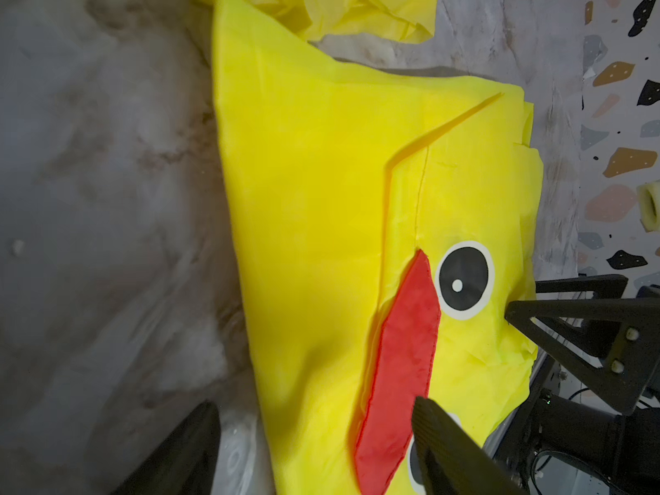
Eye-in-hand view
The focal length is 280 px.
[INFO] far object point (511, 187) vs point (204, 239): point (511, 187)
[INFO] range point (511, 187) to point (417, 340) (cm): 13.9
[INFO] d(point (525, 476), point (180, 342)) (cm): 39.8
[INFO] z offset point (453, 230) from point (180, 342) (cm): 8.3
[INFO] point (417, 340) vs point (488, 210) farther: point (488, 210)
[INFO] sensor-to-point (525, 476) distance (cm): 30.6
